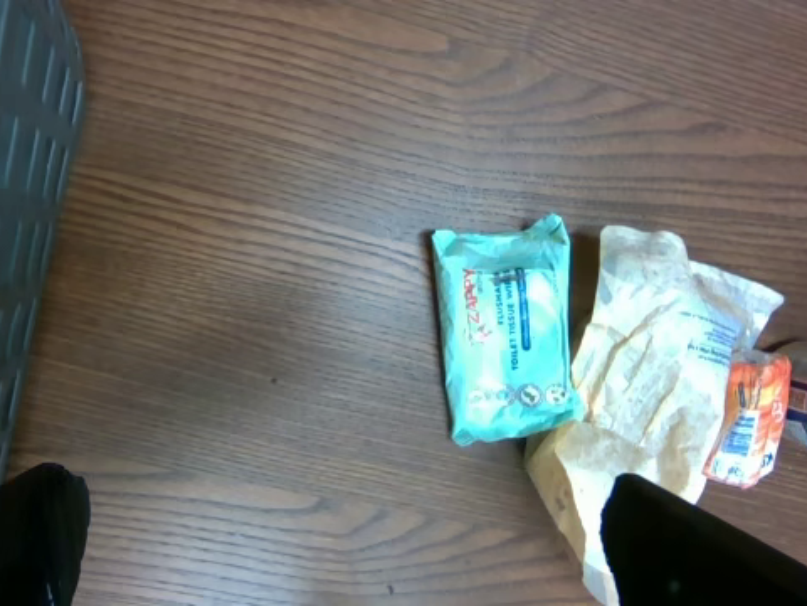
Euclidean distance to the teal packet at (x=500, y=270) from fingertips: 23.5cm
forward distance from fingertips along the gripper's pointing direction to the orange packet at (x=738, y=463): 17.0cm
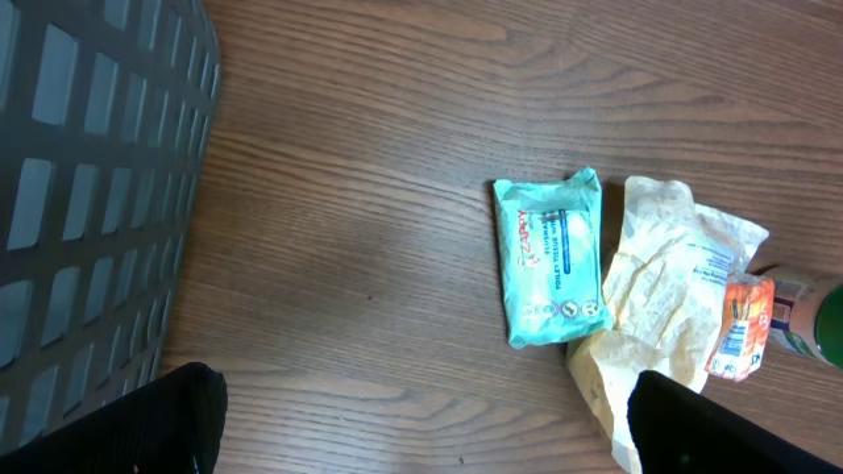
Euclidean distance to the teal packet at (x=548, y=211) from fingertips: 23.5cm
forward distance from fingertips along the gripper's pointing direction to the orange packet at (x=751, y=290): 18.9cm
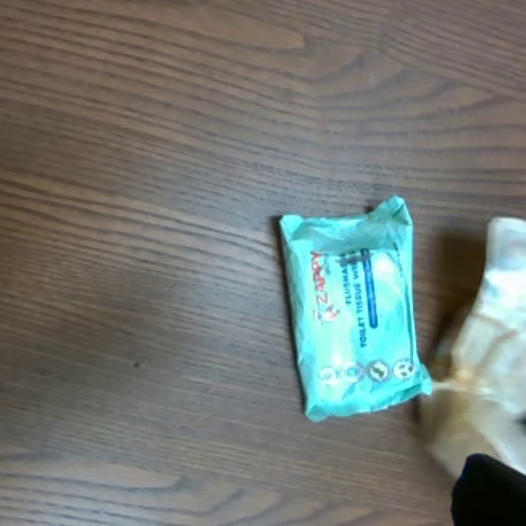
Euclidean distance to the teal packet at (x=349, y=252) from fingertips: 23.9cm
